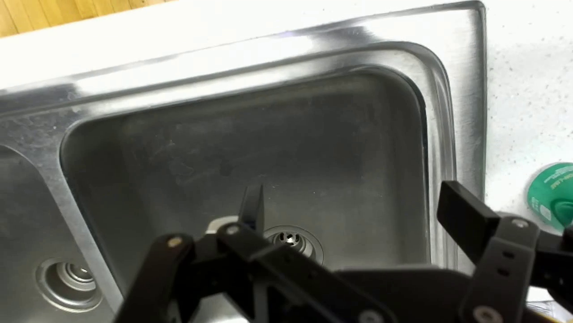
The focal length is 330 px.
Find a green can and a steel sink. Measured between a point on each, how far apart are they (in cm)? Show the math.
Green can: at (552, 192), depth ≈ 28.0 cm
Steel sink: at (470, 89), depth ≈ 27.6 cm
Gap across the image ≈ 11.4 cm
Depth gap = 28.0 − 27.6 = 0.4 cm
Straight-line distance = √(gap across the image² + depth gap²) = √(11.4² + 0.4²) = 11.4 cm
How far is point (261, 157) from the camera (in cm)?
44.9
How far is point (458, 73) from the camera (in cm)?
27.1
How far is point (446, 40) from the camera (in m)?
0.262
